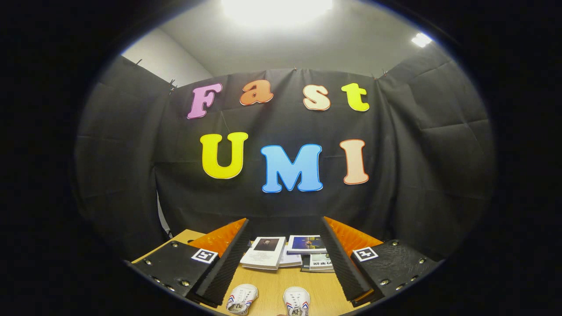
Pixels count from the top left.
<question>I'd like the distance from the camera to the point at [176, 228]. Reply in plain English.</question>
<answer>That's 81.3 centimetres.</answer>
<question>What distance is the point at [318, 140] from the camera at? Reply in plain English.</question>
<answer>Depth: 82.6 centimetres.</answer>
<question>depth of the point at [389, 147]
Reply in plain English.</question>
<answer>Looks like 70.5 centimetres.</answer>
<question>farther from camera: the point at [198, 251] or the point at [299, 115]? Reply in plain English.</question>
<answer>My answer is the point at [299, 115].</answer>
